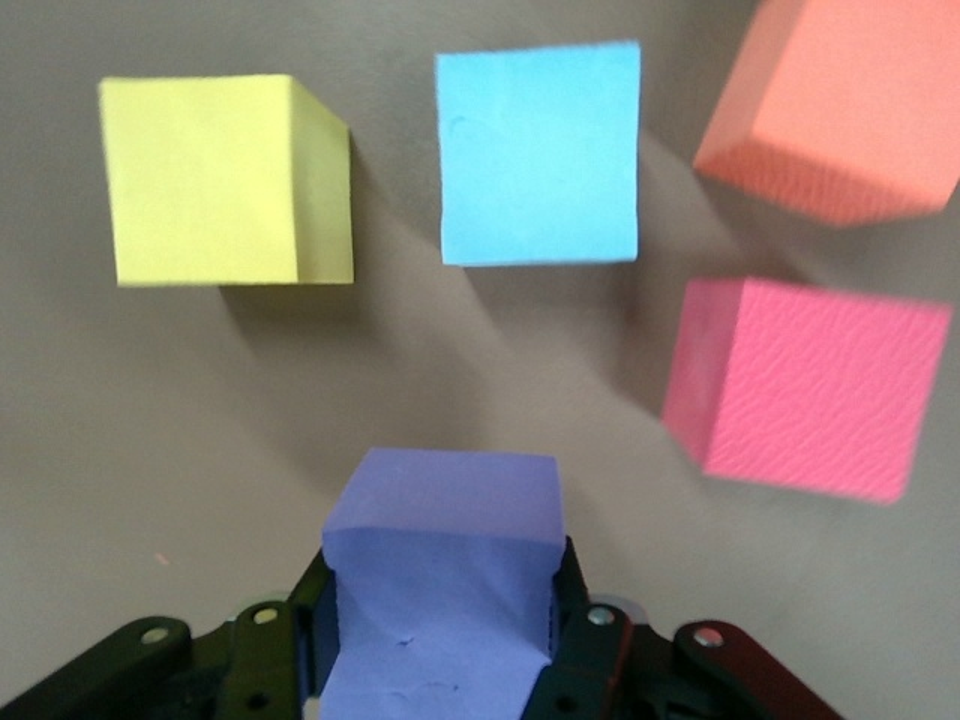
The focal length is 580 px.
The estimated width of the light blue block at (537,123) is 5.8 cm.
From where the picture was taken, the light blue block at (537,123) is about 17.0 cm away.
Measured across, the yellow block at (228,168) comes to 8.0 cm.
